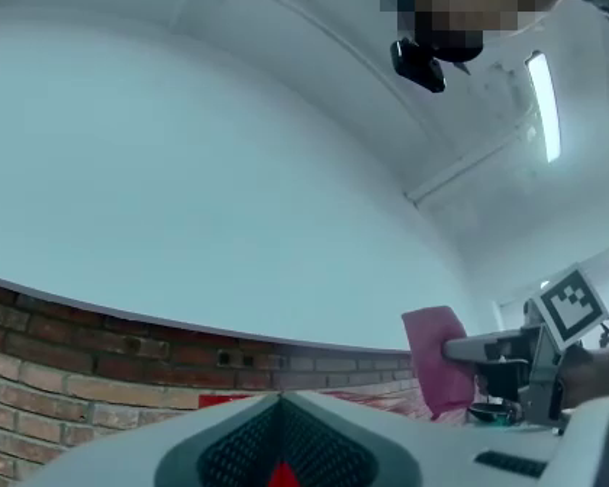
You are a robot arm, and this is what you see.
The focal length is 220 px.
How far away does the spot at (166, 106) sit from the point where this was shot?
0.628 m.
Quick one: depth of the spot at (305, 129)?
1.253 m.
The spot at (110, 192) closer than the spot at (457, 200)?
Yes.
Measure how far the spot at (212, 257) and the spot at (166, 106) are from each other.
0.586 m.
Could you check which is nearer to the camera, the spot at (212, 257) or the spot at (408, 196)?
The spot at (212, 257).
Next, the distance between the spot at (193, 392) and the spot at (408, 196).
2.214 m.
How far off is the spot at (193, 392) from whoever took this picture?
0.428 m.
